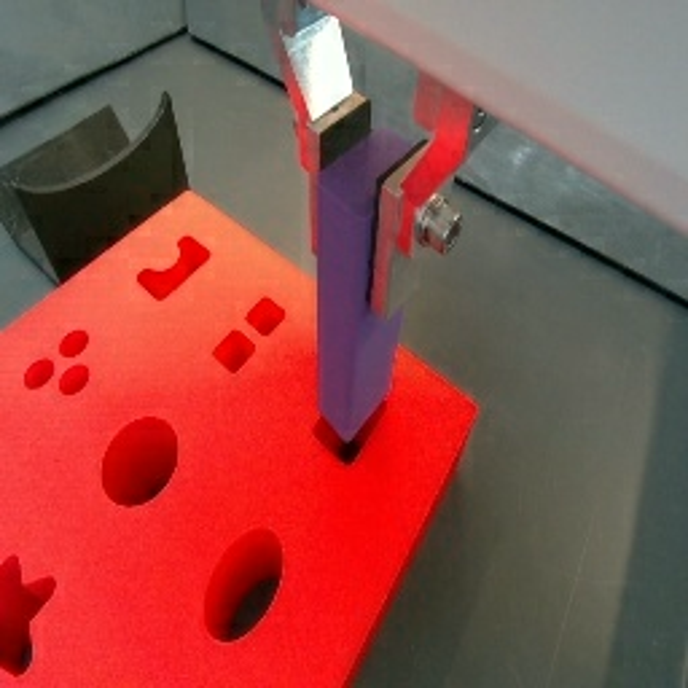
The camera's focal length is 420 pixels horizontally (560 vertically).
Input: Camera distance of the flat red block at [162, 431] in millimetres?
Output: 212 millimeters
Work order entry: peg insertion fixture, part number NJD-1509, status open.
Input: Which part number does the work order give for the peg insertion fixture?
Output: The work order gives the part number NJD-1509.
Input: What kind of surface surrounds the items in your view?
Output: They sit on a plain, smooth grey surface with grey walls around it.
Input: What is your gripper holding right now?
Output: A long purple block
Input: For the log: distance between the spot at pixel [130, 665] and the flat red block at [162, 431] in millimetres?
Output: 81 millimeters
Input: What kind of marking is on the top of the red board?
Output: It has cut-out holes in various shapes, including ovals, small squares and a star-like shape.
